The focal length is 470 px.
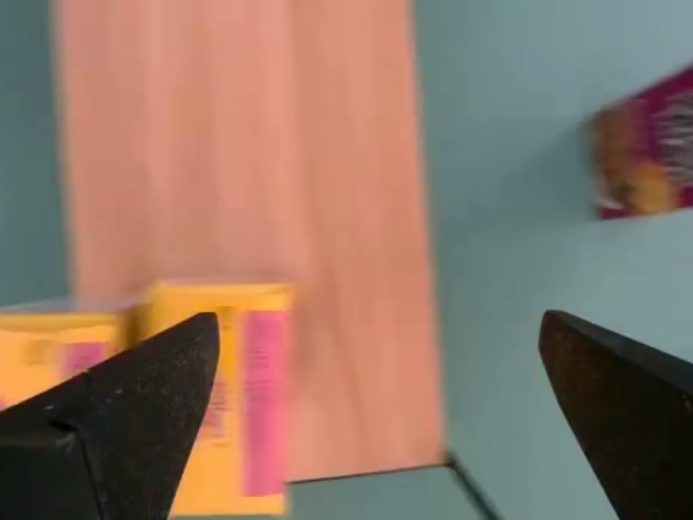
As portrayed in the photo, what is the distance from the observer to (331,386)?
26.3cm

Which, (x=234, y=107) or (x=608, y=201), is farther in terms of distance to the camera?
(x=608, y=201)

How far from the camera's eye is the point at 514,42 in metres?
0.332

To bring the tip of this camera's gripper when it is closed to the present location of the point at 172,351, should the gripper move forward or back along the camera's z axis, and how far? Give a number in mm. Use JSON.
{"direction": "back", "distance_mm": 25}

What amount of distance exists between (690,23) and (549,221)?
7.26 inches

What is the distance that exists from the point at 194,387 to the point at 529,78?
1.061 feet

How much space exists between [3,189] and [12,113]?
0.049 m

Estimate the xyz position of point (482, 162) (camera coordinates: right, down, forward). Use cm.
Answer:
(9.3, -6.7, 32.2)

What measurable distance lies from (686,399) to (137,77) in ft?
0.909

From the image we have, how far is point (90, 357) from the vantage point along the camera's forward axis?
0.440 ft

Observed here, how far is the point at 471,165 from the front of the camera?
321 millimetres

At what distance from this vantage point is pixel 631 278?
330mm

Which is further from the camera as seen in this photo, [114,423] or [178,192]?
[178,192]

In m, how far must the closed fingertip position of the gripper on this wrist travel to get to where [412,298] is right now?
0.159

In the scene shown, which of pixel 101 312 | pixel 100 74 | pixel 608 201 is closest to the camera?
pixel 101 312

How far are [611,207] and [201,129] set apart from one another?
267 millimetres

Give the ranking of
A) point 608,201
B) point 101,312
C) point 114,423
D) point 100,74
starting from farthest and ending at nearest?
point 608,201 > point 100,74 > point 101,312 > point 114,423

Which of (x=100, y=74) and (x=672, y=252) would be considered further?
(x=672, y=252)

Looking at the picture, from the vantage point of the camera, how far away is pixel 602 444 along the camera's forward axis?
0.284 ft

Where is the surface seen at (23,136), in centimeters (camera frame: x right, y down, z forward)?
(-20.3, -7.8, 29.3)

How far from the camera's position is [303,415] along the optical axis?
26.2 centimetres

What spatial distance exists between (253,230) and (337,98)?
0.286 feet

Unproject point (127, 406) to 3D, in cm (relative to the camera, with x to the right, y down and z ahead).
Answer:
(-3.3, 2.2, 7.0)

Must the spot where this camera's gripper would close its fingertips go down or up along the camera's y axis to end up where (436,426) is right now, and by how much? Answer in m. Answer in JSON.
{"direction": "down", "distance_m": 0.077}

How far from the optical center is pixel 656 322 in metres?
0.330

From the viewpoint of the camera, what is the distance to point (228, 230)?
0.258 m

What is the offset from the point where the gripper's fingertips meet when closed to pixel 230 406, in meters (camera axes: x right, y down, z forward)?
(-0.045, 0.025, 0.031)
